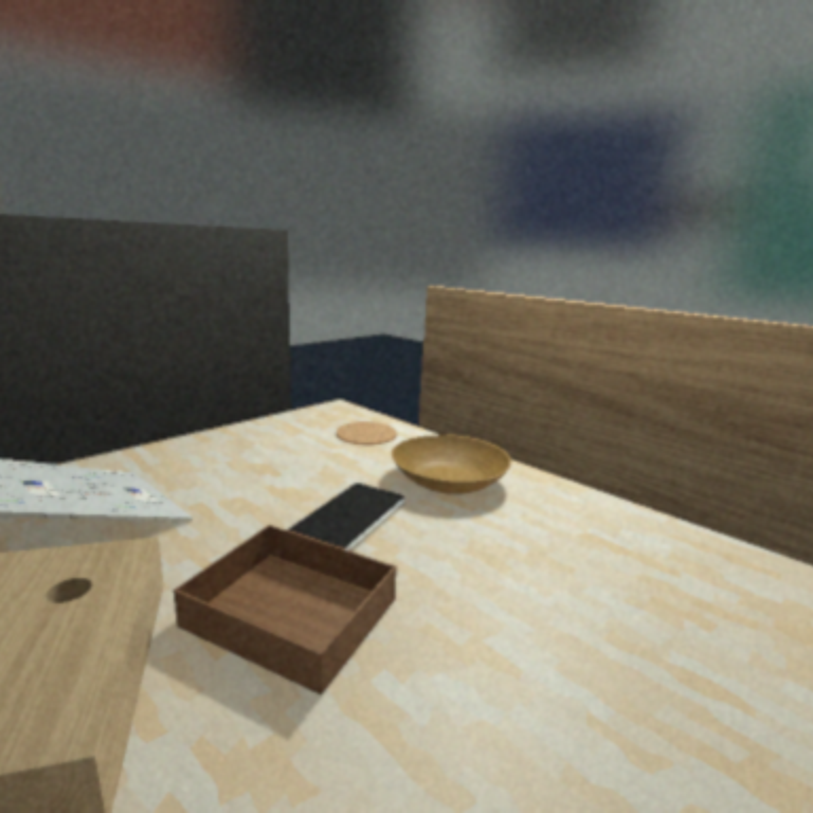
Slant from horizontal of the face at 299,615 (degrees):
0
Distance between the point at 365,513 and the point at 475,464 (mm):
188
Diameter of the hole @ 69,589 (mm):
27
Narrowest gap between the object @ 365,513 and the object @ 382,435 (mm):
137
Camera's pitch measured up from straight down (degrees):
73
